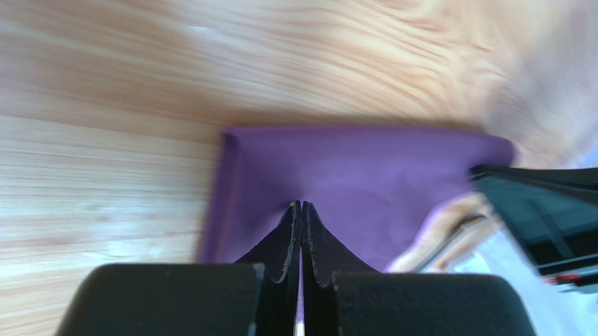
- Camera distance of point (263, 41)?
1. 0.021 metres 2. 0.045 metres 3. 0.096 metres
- 3.
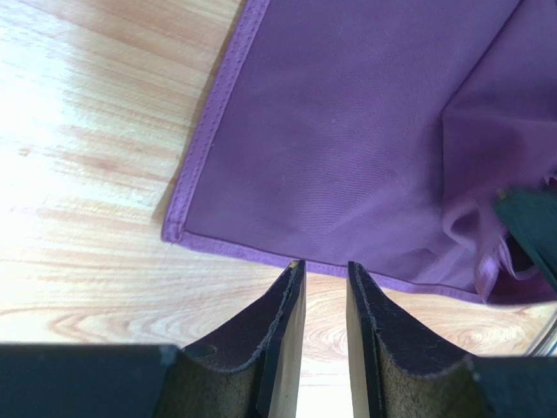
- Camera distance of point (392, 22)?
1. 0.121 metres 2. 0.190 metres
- 2.
